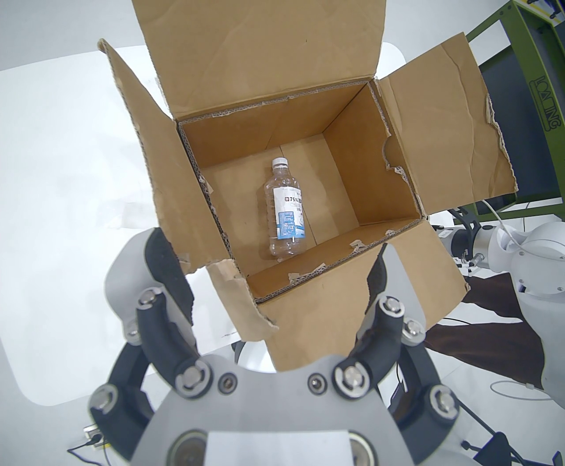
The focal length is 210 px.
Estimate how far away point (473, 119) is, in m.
0.23
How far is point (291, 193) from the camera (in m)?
0.37
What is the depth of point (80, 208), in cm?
33.6
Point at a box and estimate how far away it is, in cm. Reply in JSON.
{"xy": [259, 81], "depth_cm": 24.8}
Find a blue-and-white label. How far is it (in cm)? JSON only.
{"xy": [287, 198], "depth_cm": 36.8}
